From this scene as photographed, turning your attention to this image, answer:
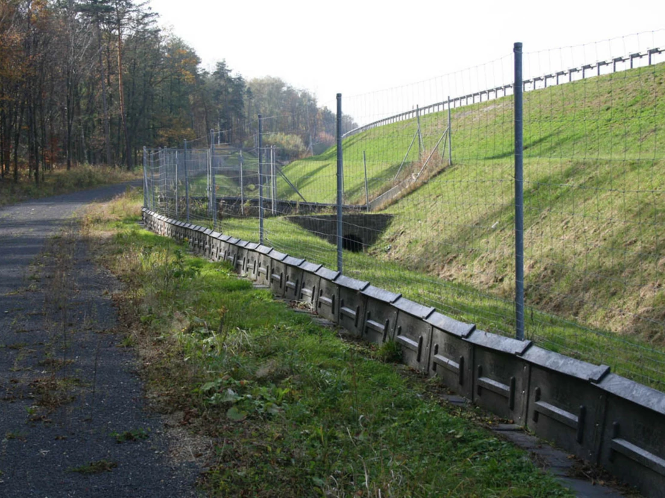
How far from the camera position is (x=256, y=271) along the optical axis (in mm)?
10656

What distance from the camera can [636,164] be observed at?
11860 millimetres

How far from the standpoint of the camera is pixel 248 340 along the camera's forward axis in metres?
6.17

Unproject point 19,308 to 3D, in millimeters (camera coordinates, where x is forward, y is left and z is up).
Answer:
(8534, 3905, -745)

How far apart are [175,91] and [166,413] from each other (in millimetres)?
71127

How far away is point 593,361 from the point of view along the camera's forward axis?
5.77m

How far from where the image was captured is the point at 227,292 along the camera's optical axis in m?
9.37

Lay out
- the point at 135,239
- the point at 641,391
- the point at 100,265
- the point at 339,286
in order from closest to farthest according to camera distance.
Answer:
the point at 641,391 → the point at 339,286 → the point at 100,265 → the point at 135,239

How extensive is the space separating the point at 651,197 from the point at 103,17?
2252 inches

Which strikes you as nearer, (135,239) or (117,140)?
(135,239)

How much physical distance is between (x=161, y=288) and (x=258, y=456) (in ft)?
17.4

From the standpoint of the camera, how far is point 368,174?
21.5 metres

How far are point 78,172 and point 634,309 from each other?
44583 millimetres

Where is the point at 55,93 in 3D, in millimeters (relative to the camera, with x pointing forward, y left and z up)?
(55335, 22382, 12580)

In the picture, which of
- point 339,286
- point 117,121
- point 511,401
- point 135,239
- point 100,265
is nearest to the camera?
point 511,401

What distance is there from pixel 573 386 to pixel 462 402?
3.73 ft

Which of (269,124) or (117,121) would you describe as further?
(117,121)

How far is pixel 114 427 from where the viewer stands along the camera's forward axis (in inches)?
180

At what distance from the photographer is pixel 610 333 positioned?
22.5ft

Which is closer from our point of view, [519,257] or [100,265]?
[519,257]

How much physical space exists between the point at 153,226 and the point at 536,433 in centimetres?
1827

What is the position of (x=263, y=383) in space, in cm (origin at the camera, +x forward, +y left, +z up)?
(536, 54, -106)

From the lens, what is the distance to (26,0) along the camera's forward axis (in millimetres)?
44167
